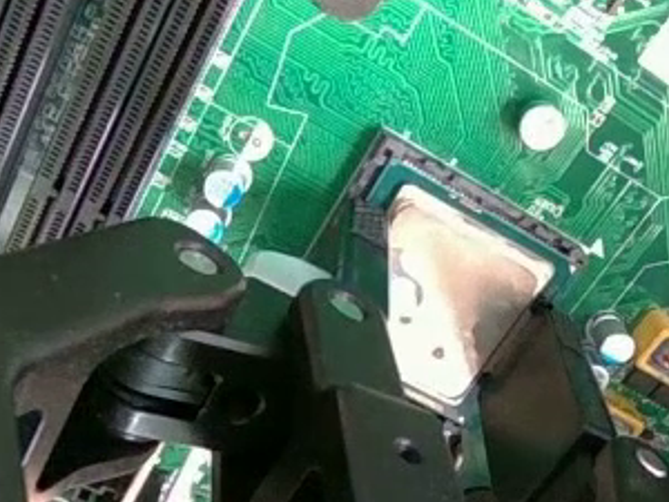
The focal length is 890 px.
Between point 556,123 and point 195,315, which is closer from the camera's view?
point 195,315

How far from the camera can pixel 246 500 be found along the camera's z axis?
0.351 ft

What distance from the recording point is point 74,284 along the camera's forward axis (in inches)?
3.71

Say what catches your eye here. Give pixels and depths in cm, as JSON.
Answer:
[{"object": "socket", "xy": [527, 215], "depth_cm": 15.2}]

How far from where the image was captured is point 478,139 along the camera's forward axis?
0.15 m

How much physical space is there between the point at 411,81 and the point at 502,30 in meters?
0.02

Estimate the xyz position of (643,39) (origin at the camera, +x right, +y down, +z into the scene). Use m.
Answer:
(0.049, -0.033, 0.141)

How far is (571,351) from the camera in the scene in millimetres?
139

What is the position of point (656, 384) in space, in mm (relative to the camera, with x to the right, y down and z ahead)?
(62, 25, 163)

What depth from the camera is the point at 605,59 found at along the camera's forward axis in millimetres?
142

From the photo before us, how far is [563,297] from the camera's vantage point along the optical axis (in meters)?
0.16

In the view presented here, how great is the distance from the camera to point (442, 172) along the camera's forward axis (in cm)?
14.8

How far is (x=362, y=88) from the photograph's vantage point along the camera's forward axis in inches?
5.74

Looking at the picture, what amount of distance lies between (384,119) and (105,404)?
0.07 m

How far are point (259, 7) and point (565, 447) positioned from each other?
0.08 meters

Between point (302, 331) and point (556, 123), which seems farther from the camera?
point (556, 123)

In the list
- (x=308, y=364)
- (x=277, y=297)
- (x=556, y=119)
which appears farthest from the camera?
(x=556, y=119)
